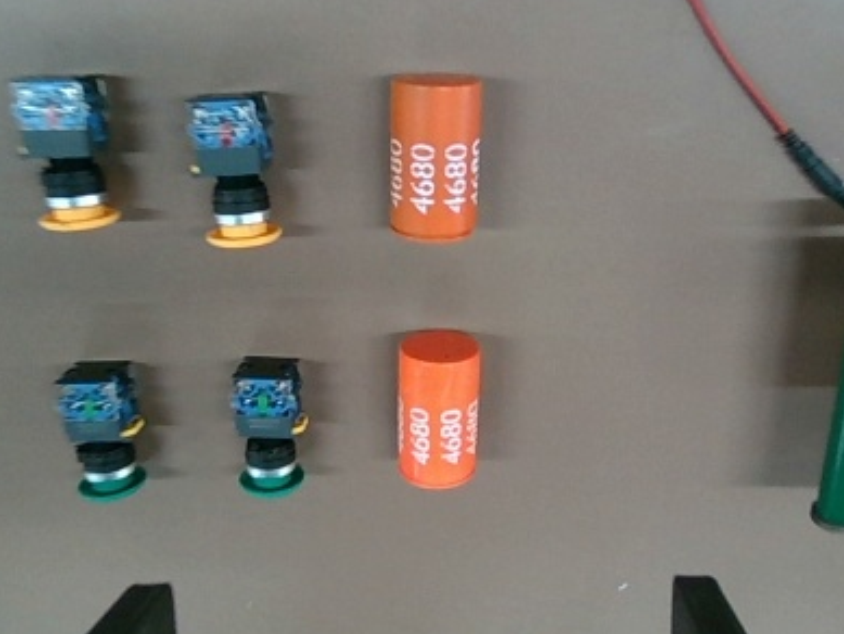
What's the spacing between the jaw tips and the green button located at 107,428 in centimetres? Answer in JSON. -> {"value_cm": 37.8}
